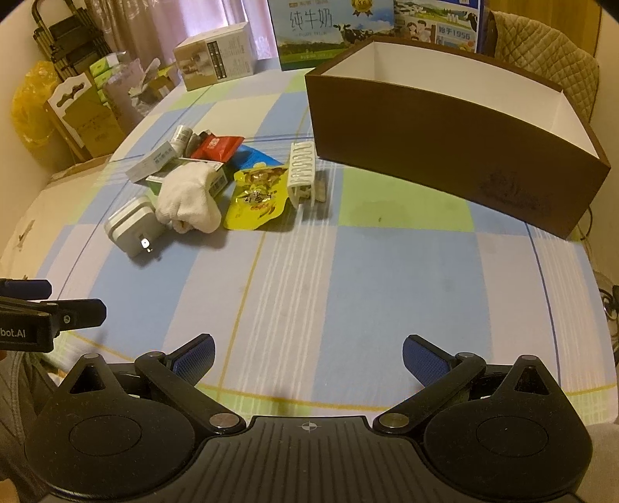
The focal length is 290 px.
what's the real distance the spot at column 194, row 59 to the spot at column 447, row 166
Round it. 64 centimetres
Which one is less deep in the scene, the spot at column 177, row 118 or the spot at column 180, row 218? the spot at column 180, row 218
For this image, determine the depth of the spot at column 194, row 59. Round it. 53 centimetres
Find the depth of the spot at column 392, row 207. Round it. 30 centimetres
What's the length of the vector from the spot at column 177, row 118 to the spot at column 429, row 132? Round it. 52 centimetres
Looking at this photo, what's the depth of the spot at column 429, row 132? Round it. 25 centimetres
Let me know the depth of the spot at column 447, row 166. Round it. 28 centimetres
Work out how far the spot at column 304, row 288 is from the camera's viewpoint. Round it. 26 centimetres
